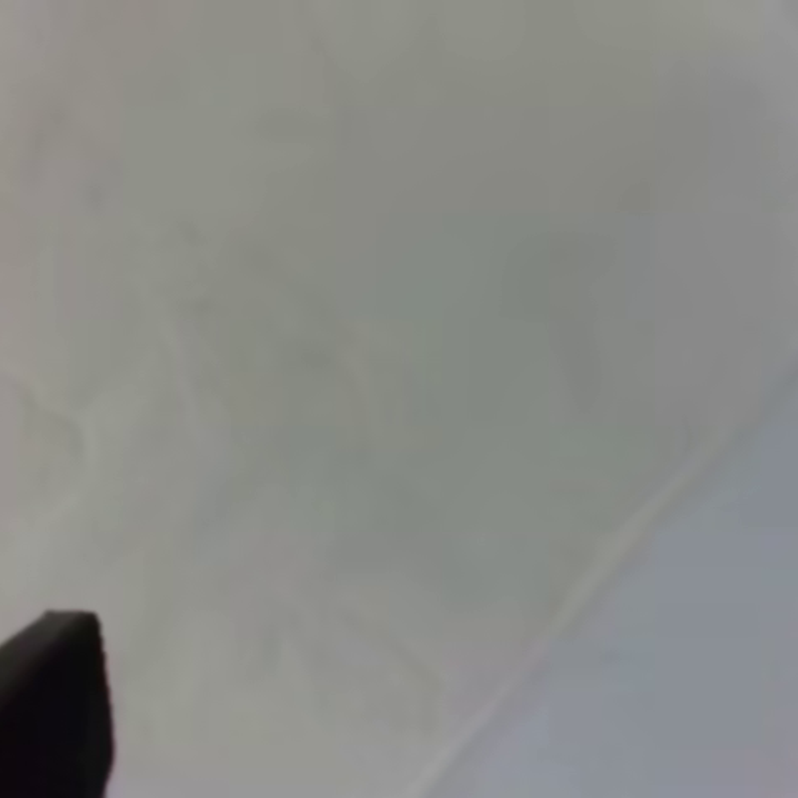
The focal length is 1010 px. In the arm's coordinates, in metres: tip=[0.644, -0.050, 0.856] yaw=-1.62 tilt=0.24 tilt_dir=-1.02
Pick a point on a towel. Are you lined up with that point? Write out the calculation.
Towel: pixel (311, 333)
Where the gripper would land: (347, 413)
Gap right in the image ≈ -0.007 m
Gap up in the image ≈ 0.018 m
Image right, in the arm's axes = (cos(yaw), sin(yaw)) = (cos(-1.62), sin(-1.62)) = (-0.049, -0.999)
Image up, in the arm's axes = (-sin(yaw), cos(yaw)) = (0.999, -0.049)
Move = gap right · image right + gap up · image up = -0.007 · (-0.049, -0.999) + 0.018 · (0.999, -0.049) = (0.018, 0.006) m
Goal = tip + move = (0.644, -0.050) + (0.018, 0.006) = (0.662, -0.044) m
Length of the move = √(0.018² + 0.006²) = 0.019 m
Lined up (within 0.02 m)? 0.019 < 0.02, so yes
